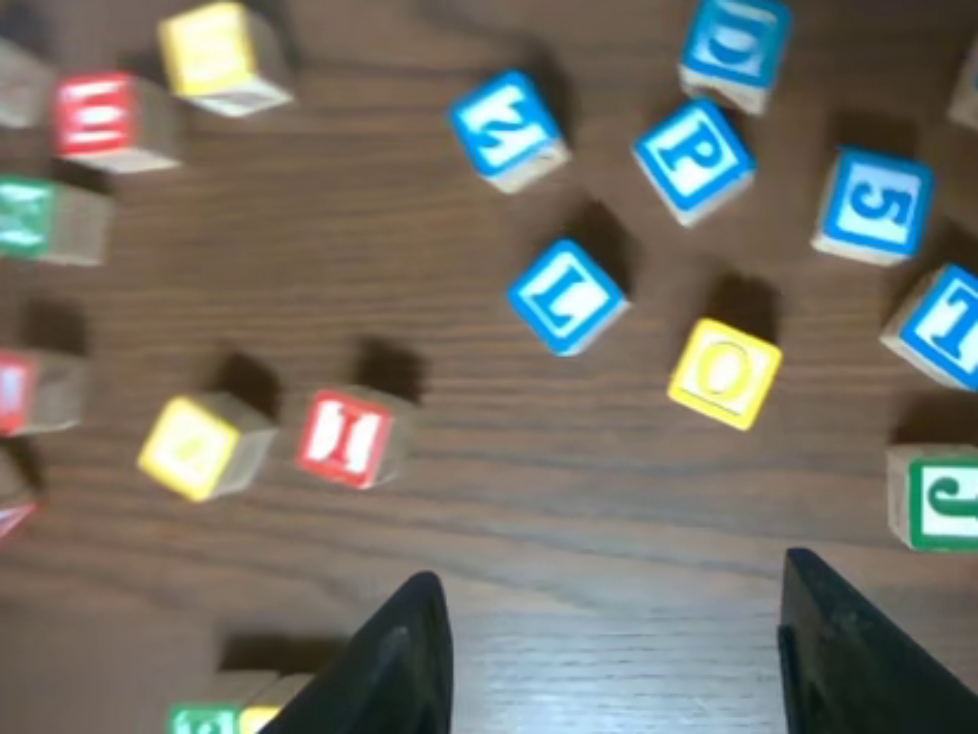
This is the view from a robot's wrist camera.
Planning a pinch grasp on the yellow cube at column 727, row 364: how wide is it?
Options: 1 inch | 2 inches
1 inch
